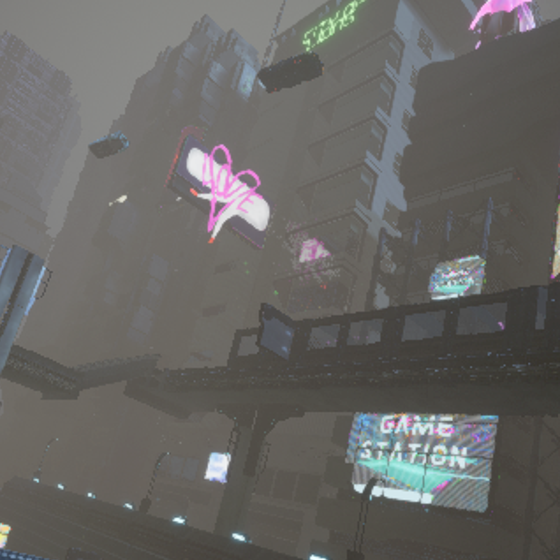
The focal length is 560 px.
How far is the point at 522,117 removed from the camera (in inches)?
1789

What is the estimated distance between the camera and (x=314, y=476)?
46695 mm

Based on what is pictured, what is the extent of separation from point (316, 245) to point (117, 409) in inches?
1289

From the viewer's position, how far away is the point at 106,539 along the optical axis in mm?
35794

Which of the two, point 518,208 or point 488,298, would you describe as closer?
point 488,298

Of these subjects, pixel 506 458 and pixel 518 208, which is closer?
pixel 506 458

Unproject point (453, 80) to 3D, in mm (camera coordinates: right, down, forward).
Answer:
(13495, -15976, 52243)

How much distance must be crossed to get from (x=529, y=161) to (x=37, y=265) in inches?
1401

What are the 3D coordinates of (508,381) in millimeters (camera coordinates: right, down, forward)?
(9234, 4399, 25400)

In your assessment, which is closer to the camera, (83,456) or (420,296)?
(420,296)

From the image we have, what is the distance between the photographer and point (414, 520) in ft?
114

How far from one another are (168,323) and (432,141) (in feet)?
131

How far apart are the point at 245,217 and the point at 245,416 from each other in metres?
32.0

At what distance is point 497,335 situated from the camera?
2631 centimetres

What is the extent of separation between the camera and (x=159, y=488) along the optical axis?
5852cm

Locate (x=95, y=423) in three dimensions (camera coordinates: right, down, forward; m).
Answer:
(-25.61, 19.94, 73.47)

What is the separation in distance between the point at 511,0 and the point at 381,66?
15.4 metres

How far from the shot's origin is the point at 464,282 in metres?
39.4

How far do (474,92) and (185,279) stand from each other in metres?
42.2

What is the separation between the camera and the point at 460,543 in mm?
32563

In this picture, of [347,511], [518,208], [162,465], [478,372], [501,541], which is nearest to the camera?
[478,372]

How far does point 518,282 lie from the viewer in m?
42.1

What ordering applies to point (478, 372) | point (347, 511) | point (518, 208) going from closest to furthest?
point (478, 372), point (347, 511), point (518, 208)
